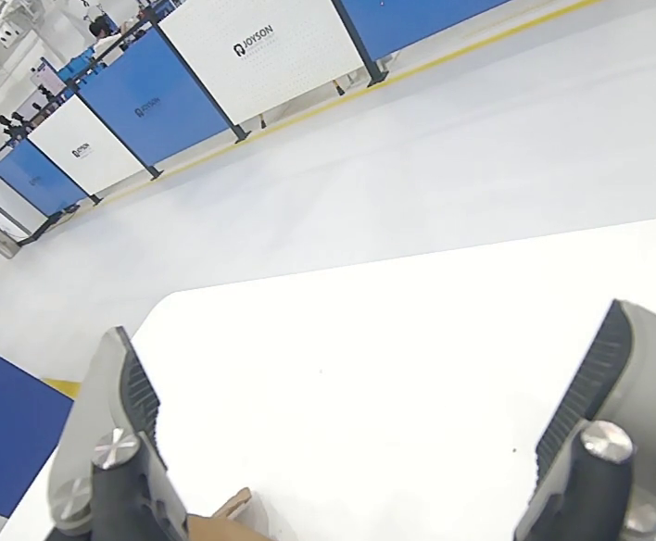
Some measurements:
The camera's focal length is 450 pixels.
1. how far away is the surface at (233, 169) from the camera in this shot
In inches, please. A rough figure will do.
I'd say 148in.
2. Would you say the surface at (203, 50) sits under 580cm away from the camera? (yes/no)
yes
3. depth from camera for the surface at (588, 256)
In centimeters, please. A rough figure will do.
The depth is 46cm.
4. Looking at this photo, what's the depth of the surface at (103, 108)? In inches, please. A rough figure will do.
Depth: 188in.
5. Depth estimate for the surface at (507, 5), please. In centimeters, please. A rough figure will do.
Around 289cm.
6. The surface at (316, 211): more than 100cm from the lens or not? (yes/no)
yes
